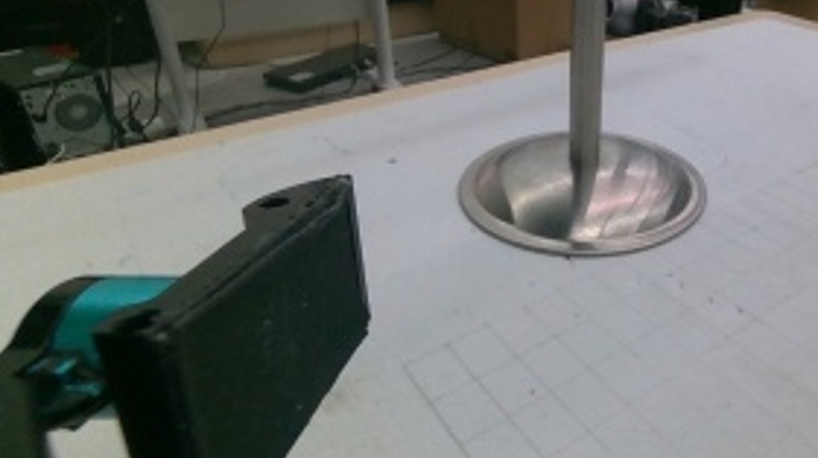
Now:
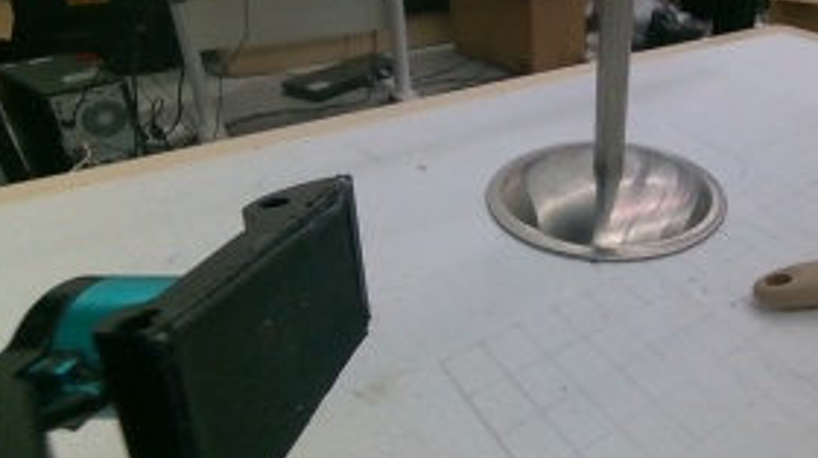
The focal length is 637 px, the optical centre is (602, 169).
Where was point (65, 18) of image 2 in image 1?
[37, 10]
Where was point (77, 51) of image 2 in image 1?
[48, 43]
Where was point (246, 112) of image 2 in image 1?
[227, 104]
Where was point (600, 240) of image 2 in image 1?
[575, 234]
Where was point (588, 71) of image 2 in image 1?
[563, 60]
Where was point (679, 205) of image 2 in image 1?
[658, 197]
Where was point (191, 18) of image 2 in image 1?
[166, 9]
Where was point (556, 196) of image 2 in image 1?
[531, 189]
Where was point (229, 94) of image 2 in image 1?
[208, 86]
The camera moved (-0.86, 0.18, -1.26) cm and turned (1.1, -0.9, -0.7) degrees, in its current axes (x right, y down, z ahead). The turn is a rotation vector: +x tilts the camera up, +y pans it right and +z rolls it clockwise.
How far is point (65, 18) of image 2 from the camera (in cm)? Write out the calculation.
In image 1: (37, 10)
Lens distortion: small
Corrected for the turn = (37, 10) rotated by (-1.1, 0.9, 0.7) degrees = (59, 18)
Shift in x = 59 - 65 = -6 px, too small to triangulate
Depth ≈ 211.2 cm
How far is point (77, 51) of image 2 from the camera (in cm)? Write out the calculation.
In image 1: (48, 43)
Lens distortion: small
Corrected for the turn = (48, 43) rotated by (-1.1, 0.9, 0.7) degrees = (69, 51)
Shift in x = 69 - 77 = -8 px, too small to triangulate
Depth ≈ 215.8 cm
